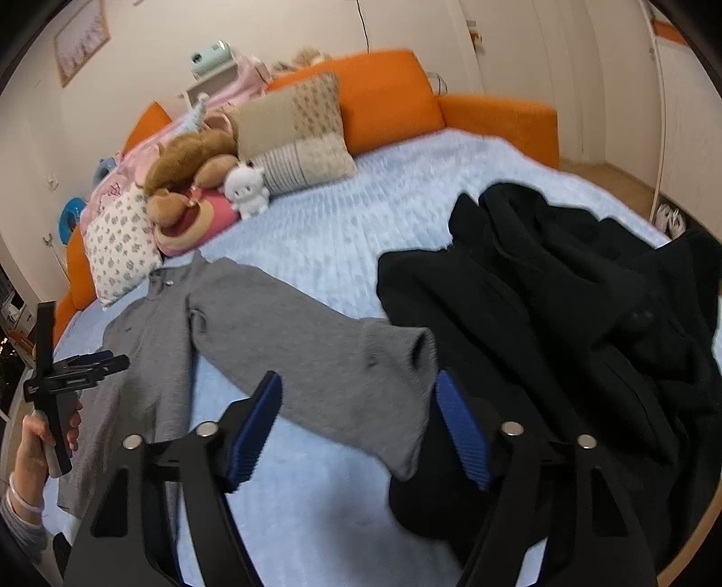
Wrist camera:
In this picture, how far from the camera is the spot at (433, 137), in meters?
0.794 meters
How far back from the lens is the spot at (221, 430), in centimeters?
6.9 centimeters
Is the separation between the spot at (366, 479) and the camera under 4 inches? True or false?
false
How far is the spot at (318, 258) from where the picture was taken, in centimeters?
46.5 centimeters
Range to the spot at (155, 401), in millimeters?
297 millimeters
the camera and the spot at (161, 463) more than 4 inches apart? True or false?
false
